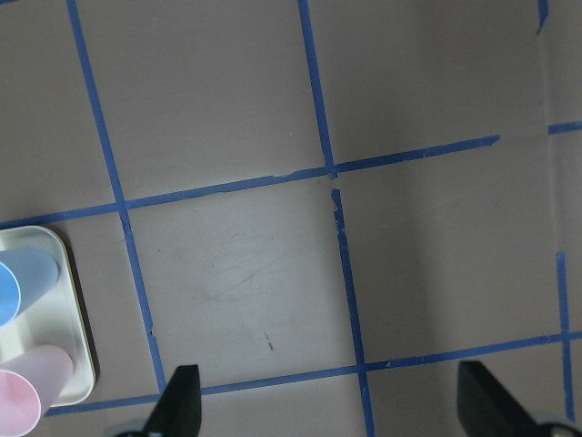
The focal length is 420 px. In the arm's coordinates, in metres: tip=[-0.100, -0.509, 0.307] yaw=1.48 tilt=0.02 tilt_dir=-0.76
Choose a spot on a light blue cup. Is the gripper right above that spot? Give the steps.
Light blue cup: at (29, 270)
Going straight down, the gripper lands at: (309, 234)
Offset right in the image ≈ -0.288 m
Offset up in the image ≈ -0.022 m
Image right, in the arm's axes = (cos(yaw), sin(yaw)) = (cos(1.48), sin(1.48)) = (0.091, 0.996)
Image up, in the arm's axes = (-sin(yaw), cos(yaw)) = (-0.996, 0.091)
Move = offset right * image right + offset up * image up = -0.288 * (0.091, 0.996) + (-0.022) * (-0.996, 0.091) = (-0.004, -0.289) m
Target = tip + move = (-0.100, -0.509) + (-0.004, -0.289) = (-0.104, -0.798) m
Length of the move = sqrt((-0.004)^2 + (-0.289)^2) = 0.289 m
Lined up (within 0.02 m)? 0.289 >= 0.02, so no
